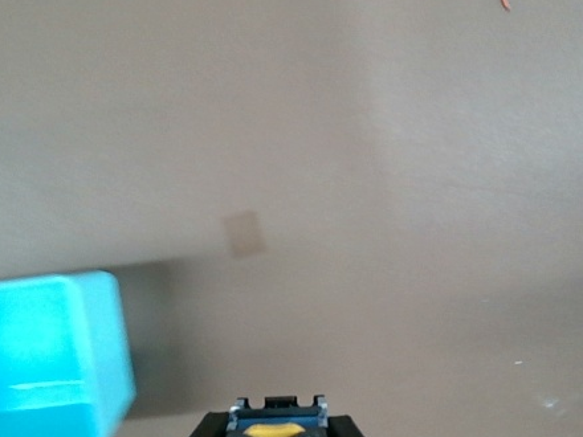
what depth is the point at (281,70) at
Measure in centimetres. Digits only.
Answer:
34.4
Please tell me whether the point at (301,435) or the point at (196,379) is farther from the camera.
Answer:
point at (196,379)
distance camera the point at (70,92)
Measure in centimetres. Digits only.
Answer:
35.0
depth of the point at (408,45)
Measure in centimetres. Digits only.
Answer:
33.9
What's the depth to the point at (36,371)? Measure in centimetres. Digits only.
Answer:
36.4
Does the point at (422,133) sit beyond the 23 centimeters mark from the camera? True or false?
Answer:
true
Measure how far the point at (70,92) and the point at (422,133) are from each other. Measure in centimetres. Digits only.
Answer:
23.5
